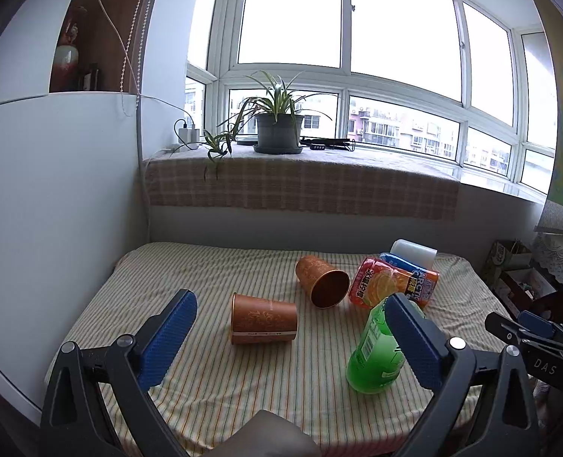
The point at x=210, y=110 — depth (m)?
Approximately 1.130 m.
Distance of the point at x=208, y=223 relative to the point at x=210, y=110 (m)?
Approximately 0.838 m.
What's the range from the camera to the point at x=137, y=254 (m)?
Approximately 0.486 m.
